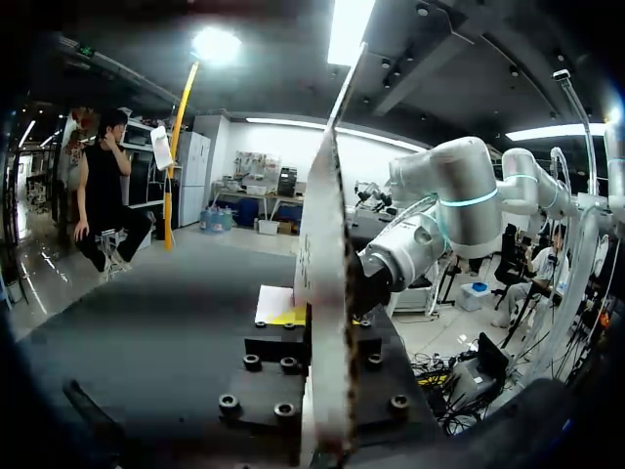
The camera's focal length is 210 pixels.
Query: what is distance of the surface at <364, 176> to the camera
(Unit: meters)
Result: 4.827 meters.
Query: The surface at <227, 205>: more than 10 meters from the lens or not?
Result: Nope.
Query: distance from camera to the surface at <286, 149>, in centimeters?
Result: 472.3 centimeters.
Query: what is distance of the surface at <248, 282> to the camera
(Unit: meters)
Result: 0.503 meters.
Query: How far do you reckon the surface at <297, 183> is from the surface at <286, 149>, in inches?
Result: 34.5 inches.
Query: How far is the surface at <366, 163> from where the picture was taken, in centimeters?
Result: 479.8 centimeters.
